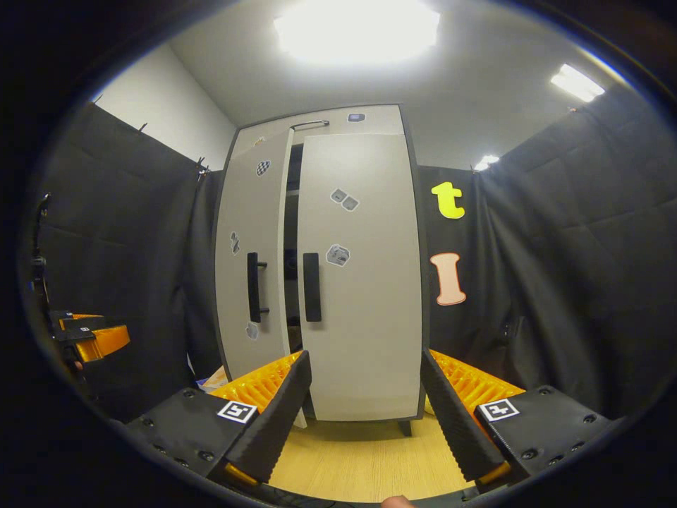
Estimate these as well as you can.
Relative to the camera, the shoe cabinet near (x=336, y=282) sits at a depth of 41.0 centimetres.
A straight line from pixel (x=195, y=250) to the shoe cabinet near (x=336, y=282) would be 112.7 centimetres long.
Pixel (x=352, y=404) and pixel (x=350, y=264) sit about 34.7 centimetres from each other.
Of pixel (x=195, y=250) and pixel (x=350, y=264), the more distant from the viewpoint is pixel (x=195, y=250).
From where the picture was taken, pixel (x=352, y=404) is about 38.4 centimetres away.
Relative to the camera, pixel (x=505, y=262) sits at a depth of 98.0 centimetres.
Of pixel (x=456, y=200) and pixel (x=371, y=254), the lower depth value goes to pixel (x=371, y=254).
